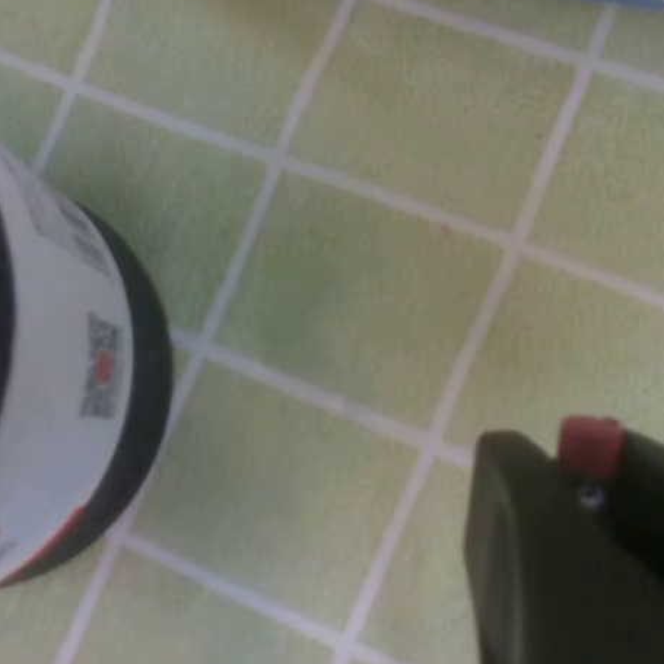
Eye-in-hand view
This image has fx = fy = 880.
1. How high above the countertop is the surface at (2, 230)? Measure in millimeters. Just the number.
77
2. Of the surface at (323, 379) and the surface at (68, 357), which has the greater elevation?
surface at (68, 357)
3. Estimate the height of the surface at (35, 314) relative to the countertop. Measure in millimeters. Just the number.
70
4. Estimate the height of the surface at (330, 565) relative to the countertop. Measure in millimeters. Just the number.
0
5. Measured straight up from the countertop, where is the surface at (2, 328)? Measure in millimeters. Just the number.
80
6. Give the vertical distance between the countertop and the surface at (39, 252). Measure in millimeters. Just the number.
66
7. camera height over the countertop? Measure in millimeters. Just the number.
175
